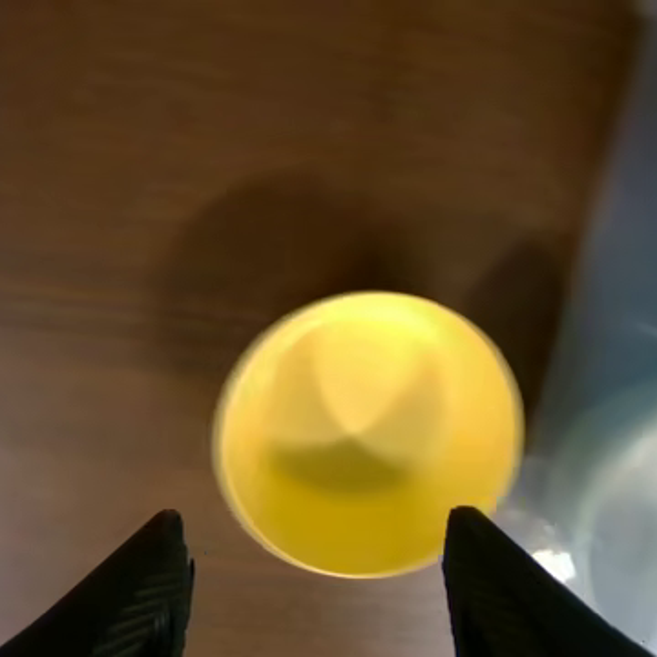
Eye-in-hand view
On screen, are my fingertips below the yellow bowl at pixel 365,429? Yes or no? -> Yes.
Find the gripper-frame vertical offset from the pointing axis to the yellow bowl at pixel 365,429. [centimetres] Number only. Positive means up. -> -9.2
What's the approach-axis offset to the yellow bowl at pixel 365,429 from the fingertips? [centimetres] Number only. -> 15.8
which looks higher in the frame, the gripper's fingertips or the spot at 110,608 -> The gripper's fingertips.
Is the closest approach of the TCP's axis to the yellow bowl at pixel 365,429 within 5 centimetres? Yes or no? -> No.
